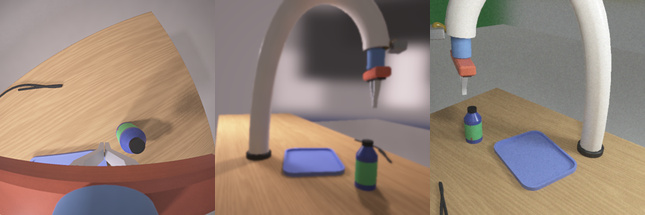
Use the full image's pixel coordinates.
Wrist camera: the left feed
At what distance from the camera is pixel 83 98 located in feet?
1.20

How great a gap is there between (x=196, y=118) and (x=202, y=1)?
5.535 feet

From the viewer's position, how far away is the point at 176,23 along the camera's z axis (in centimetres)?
104.5

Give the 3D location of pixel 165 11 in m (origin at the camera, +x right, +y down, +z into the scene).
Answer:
(0.557, -0.916, 1.035)

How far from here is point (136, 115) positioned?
37.2 cm

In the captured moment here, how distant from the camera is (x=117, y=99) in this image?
0.37 metres

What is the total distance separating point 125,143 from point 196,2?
1793mm

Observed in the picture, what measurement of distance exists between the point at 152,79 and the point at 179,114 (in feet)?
0.44

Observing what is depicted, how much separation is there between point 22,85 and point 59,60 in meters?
0.13

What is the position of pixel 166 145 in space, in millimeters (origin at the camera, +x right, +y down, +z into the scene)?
(177, 114, 379)

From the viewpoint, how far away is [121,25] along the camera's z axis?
36.0 cm

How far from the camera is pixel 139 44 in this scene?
364mm

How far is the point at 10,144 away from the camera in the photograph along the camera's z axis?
360mm

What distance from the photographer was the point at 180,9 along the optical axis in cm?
104.0

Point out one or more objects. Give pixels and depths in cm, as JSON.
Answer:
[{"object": "bottle", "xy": [130, 138], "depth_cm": 26.5}]
